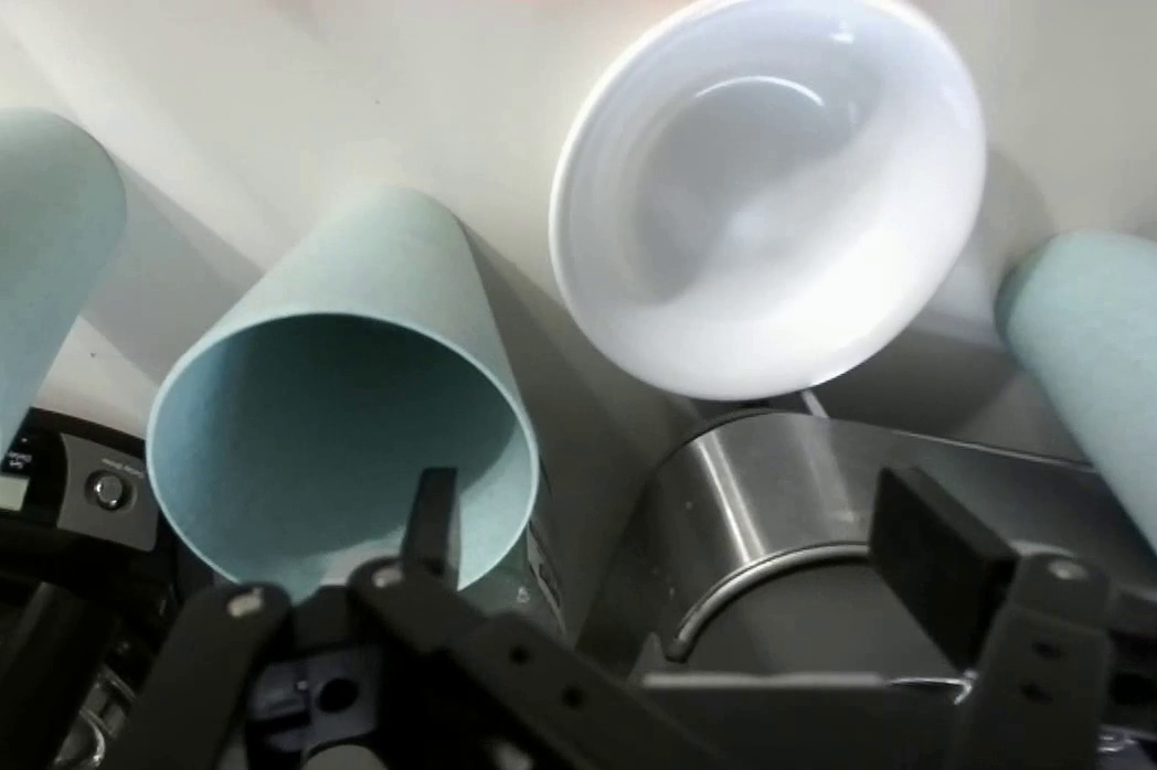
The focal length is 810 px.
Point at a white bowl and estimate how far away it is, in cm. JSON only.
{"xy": [770, 185], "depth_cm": 27.9}
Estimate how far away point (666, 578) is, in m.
0.26
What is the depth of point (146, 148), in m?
0.27
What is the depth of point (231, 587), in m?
0.11
